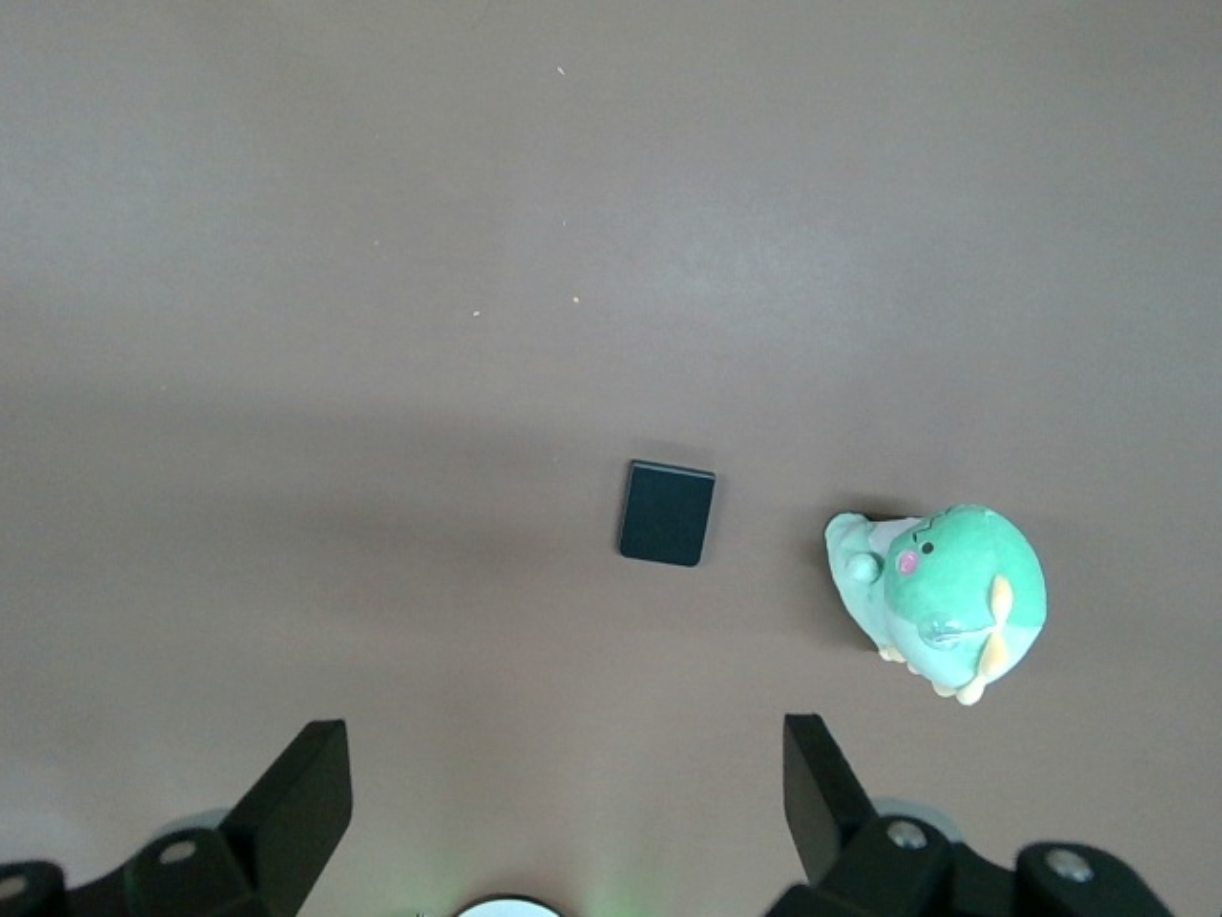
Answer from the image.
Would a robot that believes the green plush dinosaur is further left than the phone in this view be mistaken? yes
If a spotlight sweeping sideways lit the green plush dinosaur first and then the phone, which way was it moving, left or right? left
